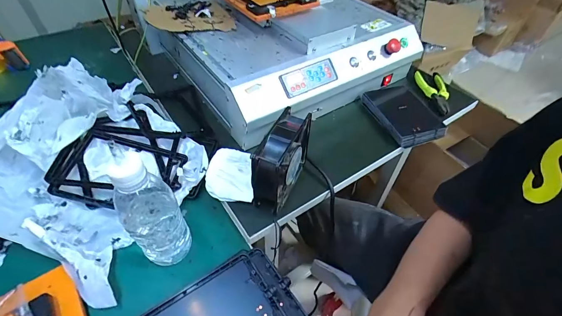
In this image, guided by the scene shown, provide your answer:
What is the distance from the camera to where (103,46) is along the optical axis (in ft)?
2.415

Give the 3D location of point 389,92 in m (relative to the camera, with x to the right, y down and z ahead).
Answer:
(0.242, -0.148, 0.635)

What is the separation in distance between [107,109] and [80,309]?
31.0 cm

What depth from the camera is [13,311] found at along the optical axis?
30.0cm

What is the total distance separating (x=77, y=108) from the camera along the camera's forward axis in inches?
17.93

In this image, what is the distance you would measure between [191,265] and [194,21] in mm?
479

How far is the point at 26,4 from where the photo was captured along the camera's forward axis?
164.4cm

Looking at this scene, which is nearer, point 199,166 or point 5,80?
point 199,166

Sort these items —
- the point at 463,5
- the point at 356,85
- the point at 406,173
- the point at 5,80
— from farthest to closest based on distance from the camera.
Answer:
the point at 463,5
the point at 406,173
the point at 5,80
the point at 356,85

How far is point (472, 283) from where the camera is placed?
29.8 cm

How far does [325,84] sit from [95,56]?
62.2 centimetres

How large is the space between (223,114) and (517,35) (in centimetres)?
245.7

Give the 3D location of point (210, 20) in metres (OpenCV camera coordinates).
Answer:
(-0.147, -0.286, 0.587)

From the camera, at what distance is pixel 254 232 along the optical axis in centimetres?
41.8

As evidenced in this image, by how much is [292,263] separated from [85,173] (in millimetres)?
846

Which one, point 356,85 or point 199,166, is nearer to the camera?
point 199,166

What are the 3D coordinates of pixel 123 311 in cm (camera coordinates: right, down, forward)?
(-19.2, 18.7, 34.5)

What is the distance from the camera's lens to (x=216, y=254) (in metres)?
0.409

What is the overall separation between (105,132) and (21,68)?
0.435 m

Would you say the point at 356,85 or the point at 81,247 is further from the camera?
the point at 356,85

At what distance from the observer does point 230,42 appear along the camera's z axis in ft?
1.801

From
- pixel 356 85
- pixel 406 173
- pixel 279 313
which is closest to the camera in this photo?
pixel 279 313

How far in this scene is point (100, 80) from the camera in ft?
1.486
